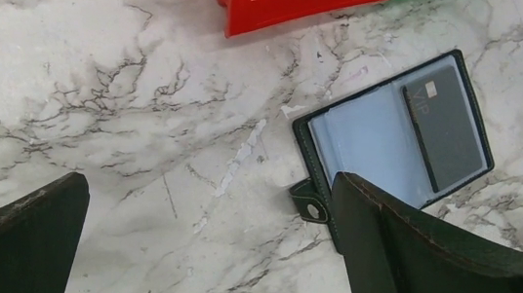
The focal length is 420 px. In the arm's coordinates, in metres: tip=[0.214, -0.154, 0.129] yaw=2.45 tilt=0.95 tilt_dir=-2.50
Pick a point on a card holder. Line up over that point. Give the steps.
Card holder: pixel (399, 133)
Spot straight below the gripper: (159, 166)
Offset right in the image ≈ 0.172 m
Offset up in the image ≈ 0.021 m
Image right, in the arm's axes = (cos(yaw), sin(yaw)) = (cos(2.45), sin(2.45)) = (-0.770, 0.638)
Image up, in the arm's axes = (-sin(yaw), cos(yaw)) = (-0.638, -0.770)
Move = offset right × image right + offset up × image up = 0.172 × (-0.770, 0.638) + 0.021 × (-0.638, -0.770) = (-0.146, 0.094) m
New position = tip + move = (0.214, -0.154) + (-0.146, 0.094) = (0.068, -0.060) m
Distance to move = √((-0.146)² + 0.094²) = 0.174 m
Lined up to begin with (within 0.02 m)? 0.174 ≥ 0.02, so no
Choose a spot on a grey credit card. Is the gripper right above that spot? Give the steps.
Grey credit card: pixel (433, 93)
Spot straight below the gripper: (159, 166)
Offset right in the image ≈ 0.203 m
Offset up in the image ≈ 0.051 m
Image right, in the arm's axes = (cos(yaw), sin(yaw)) = (cos(2.45), sin(2.45)) = (-0.770, 0.638)
Image up, in the arm's axes = (-sin(yaw), cos(yaw)) = (-0.638, -0.770)
Move = offset right × image right + offset up × image up = 0.203 × (-0.770, 0.638) + 0.051 × (-0.638, -0.770) = (-0.189, 0.090) m
New position = tip + move = (0.214, -0.154) + (-0.189, 0.090) = (0.025, -0.064) m
Distance to move = √((-0.189)² + 0.090²) = 0.209 m
Lined up (within 0.02 m)? 0.209 ≥ 0.02, so no
